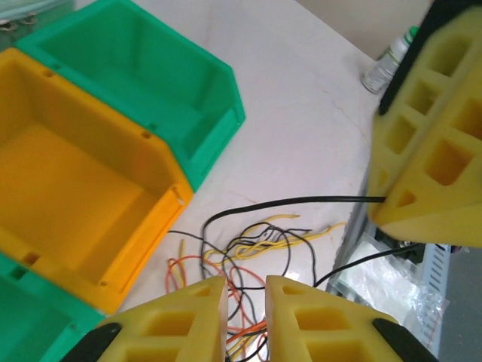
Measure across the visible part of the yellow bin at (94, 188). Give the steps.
Actual size ≈ 12.3 cm
Edge pixels: (13, 257), (108, 106)
Apparent size = √((108 − 13)² + (257 − 106)²) = 178 px
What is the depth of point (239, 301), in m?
0.28
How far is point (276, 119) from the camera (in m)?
0.41
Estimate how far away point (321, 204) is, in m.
0.37
